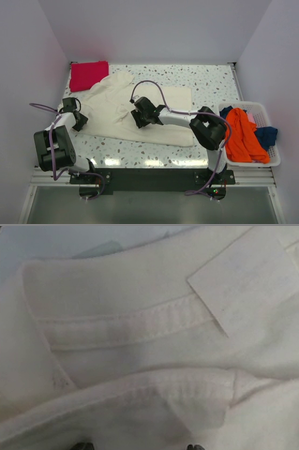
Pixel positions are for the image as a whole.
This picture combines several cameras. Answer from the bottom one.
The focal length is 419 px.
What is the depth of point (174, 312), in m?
0.137
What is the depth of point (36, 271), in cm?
12.6
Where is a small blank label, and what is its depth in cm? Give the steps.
Pixel: (244, 273)
Edge pixels: (209, 311), (286, 254)
Apparent span = √((286 − 209)² + (311 − 254)²) = 96 px
True span ≈ 3.1 cm
Distance from the camera = focal length × true span ÷ apparent span = 419 × 3.1 ÷ 96 = 13.5 cm
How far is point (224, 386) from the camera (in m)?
0.147
